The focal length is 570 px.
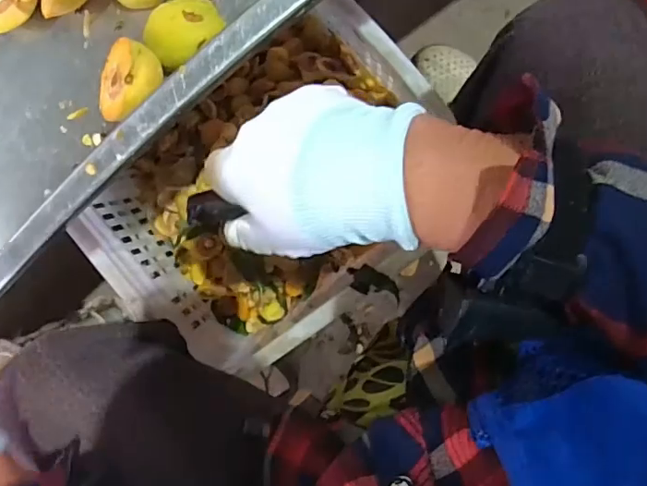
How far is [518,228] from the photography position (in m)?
0.226

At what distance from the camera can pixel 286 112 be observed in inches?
11.43

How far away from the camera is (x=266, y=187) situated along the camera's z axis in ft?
0.932

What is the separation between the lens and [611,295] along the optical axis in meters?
0.241

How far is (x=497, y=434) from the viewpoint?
0.210 metres

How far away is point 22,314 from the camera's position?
2.821 ft

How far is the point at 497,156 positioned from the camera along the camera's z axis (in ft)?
0.810

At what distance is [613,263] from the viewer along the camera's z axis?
0.235 metres
